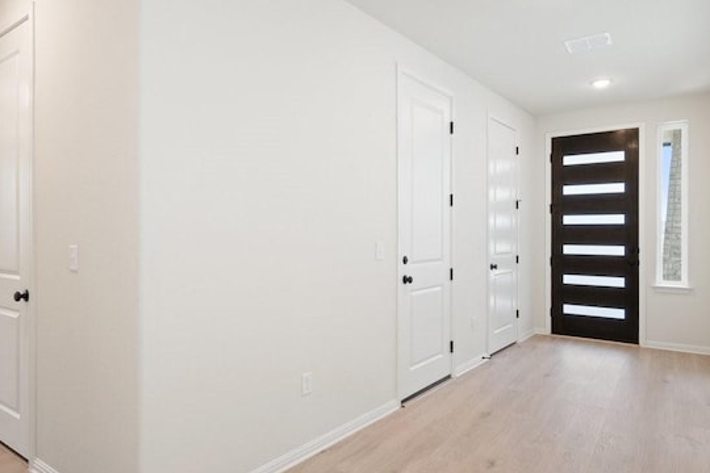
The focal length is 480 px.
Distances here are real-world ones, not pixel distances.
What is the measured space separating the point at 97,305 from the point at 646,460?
9.70 ft

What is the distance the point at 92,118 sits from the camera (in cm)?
209

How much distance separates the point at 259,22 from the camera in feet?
7.76

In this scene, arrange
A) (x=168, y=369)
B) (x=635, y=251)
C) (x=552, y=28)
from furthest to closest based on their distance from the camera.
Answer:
(x=635, y=251) → (x=552, y=28) → (x=168, y=369)

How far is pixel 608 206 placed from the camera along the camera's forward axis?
5542 millimetres

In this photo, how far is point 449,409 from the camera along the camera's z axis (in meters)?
3.42

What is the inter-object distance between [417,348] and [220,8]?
8.62 feet

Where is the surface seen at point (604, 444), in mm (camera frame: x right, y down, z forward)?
(1476, 1235, 2907)

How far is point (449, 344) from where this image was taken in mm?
4070

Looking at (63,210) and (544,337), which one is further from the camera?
(544,337)

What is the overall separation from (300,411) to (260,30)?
2006mm

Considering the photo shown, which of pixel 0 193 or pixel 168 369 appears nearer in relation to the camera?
pixel 168 369

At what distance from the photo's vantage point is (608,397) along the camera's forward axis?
3729 millimetres

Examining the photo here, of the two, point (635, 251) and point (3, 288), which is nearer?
point (3, 288)

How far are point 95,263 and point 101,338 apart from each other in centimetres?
33

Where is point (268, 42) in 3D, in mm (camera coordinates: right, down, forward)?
(-438, -985, 2415)

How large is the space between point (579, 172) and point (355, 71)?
149 inches

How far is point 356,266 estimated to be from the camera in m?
3.02

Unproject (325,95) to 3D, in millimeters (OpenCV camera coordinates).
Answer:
(-173, -823, 2781)

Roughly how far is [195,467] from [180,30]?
1882 millimetres

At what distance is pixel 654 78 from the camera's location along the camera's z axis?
449 centimetres

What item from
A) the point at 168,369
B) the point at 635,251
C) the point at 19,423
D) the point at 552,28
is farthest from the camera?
the point at 635,251

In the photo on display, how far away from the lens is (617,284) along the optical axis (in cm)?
553
